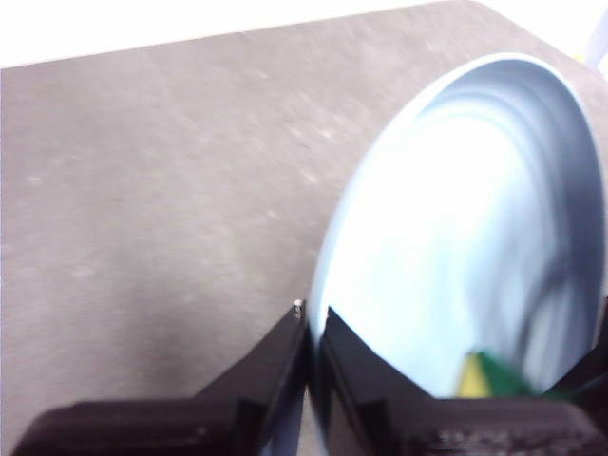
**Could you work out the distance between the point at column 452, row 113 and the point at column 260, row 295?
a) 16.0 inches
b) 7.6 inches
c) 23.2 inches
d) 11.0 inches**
d

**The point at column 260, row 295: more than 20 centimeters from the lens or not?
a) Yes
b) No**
a

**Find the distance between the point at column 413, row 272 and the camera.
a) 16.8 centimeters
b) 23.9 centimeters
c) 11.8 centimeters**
a

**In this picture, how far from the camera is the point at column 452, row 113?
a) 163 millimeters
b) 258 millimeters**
a

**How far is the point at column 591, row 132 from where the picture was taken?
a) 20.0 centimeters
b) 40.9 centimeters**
a

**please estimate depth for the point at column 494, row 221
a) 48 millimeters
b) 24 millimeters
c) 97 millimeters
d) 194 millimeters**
d

